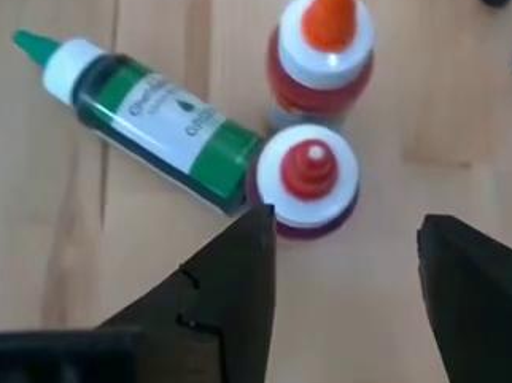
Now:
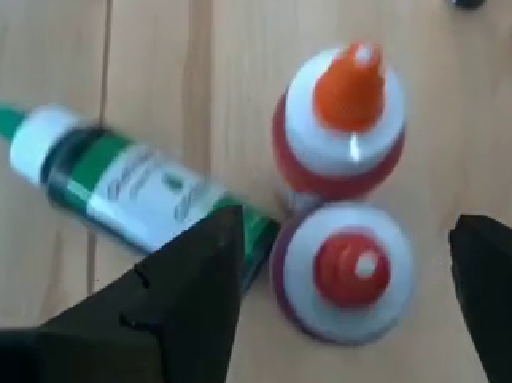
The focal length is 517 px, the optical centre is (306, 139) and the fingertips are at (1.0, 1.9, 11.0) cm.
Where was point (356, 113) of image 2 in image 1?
[336, 34]
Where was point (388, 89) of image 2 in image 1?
[360, 17]
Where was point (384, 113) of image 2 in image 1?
[356, 36]
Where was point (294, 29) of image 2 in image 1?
out of view
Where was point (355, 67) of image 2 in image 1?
out of view
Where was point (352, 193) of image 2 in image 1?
[329, 105]
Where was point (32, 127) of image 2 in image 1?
[64, 56]
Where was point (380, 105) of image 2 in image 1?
[354, 28]
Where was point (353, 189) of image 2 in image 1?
[331, 102]
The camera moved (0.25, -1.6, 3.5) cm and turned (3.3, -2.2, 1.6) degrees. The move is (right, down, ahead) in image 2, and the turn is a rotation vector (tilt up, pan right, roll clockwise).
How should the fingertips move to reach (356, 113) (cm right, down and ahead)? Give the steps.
Same point in image 1: (336, 34)
Lens distortion: small
With the camera's turn undone = (336, 34) rotated by (-3.3, 2.2, -1.6) degrees = (353, 63)
Shift in y = 63 - 113 = -50 px
Pixels from centre = 63 - 139 = -76 px
Depth = (focal length · move down - pixels from centre · move ahead) / shift = (517 · (-1.6) - (-76) · 3.5) / (-50) = (-827.2 - (-266)) / (-50) = -561.2 / (-50) = 11.2 cm
Right of the camera = (x - centre x) · depth / focal length = (356 - 306) · 11.2 / 517 = 1.1 cm
Down from the camera = (y - centre y) · depth / focal length = (113 - 139) · 11.2 / 517 = -0.6 cm
Offset = (right, down, depth) - fingertips = (1.1, -0.6, 11.2) - (1.0, 1.9, 11.0) = (0.1, -2.5, 0.2) cm
If I closed now, would that point be between the fingertips? no
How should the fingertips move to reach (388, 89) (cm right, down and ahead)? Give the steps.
Same point in image 1: (360, 17)
Lens distortion: small
With the camera's turn undone = (360, 17) rotated by (-3.3, 2.2, -1.6) degrees = (376, 46)
Shift in y = 46 - 89 = -43 px
Pixels from centre = 46 - 139 = -93 px
Depth = (focal length · move down - pixels from centre · move ahead) / shift = (517 · (-1.6) - (-93) · 3.5) / (-43) = (-827.2 - (-325.5)) / (-43) = -501.7 / (-43) = 11.7 cm
Right of the camera = (x - centre x) · depth / focal length = (388 - 306) · 11.7 / 517 = 1.9 cm
Down from the camera = (y - centre y) · depth / focal length = (89 - 139) · 11.7 / 517 = -1.1 cm
Offset = (right, down, depth) - fingertips = (1.9, -1.1, 11.7) - (1.0, 1.9, 11.0) = (0.9, -3.0, 0.7) cm
If I closed now, would that point be between the fingertips? no
